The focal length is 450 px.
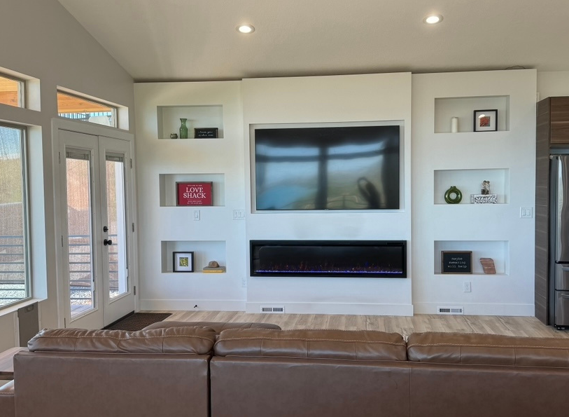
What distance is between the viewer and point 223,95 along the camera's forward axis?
17.2 ft

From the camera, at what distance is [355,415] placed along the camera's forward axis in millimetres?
1623

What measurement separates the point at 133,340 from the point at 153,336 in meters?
0.08

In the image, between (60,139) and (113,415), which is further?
(60,139)

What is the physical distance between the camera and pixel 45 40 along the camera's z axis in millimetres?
3818

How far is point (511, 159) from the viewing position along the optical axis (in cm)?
477

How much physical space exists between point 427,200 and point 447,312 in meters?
1.28

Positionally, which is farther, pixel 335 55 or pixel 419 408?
pixel 335 55

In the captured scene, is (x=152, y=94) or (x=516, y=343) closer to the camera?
(x=516, y=343)

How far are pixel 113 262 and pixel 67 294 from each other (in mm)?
843

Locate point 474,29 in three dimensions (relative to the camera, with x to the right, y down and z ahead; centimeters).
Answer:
(177, -166, 410)

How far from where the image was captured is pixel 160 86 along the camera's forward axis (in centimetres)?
532

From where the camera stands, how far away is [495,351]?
158 cm

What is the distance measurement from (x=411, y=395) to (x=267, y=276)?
359 centimetres

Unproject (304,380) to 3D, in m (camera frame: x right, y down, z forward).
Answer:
(0.08, 0.64, 1.65)

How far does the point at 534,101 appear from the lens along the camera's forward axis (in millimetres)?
4684

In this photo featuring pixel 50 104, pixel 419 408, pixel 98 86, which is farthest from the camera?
pixel 98 86

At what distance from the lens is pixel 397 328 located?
14.7ft

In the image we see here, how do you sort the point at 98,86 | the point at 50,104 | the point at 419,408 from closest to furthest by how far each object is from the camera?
the point at 419,408 → the point at 50,104 → the point at 98,86

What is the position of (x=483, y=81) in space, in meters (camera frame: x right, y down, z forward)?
(2.16, -1.38, 4.77)

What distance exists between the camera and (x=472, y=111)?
507cm

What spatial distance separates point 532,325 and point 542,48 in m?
2.80

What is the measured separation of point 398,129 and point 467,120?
89 cm
